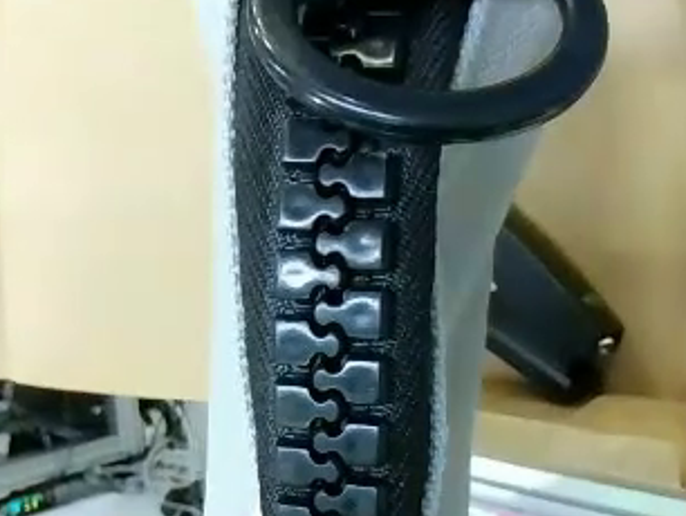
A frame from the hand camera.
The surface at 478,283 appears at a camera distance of eleven centimetres.
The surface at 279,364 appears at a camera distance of nine centimetres.
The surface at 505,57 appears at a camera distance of nine centimetres.
